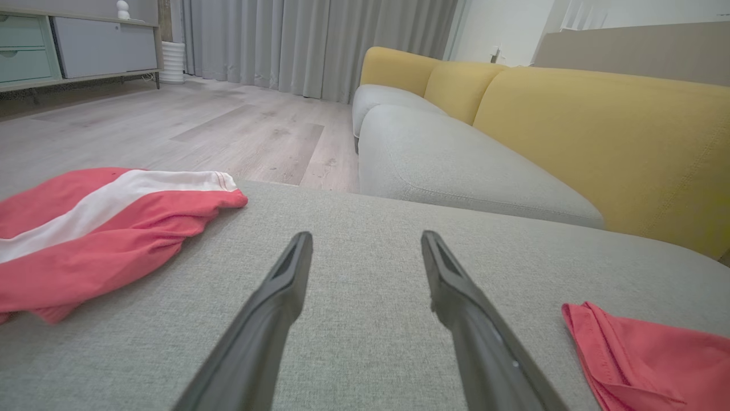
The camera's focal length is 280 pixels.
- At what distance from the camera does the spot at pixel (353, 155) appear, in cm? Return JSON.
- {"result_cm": 175.0}
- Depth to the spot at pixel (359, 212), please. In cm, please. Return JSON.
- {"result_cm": 35.3}
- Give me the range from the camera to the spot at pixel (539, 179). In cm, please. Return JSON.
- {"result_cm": 72.8}
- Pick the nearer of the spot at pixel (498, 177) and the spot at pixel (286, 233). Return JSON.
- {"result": "spot at pixel (286, 233)"}
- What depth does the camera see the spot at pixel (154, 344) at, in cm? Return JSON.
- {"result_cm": 16.3}
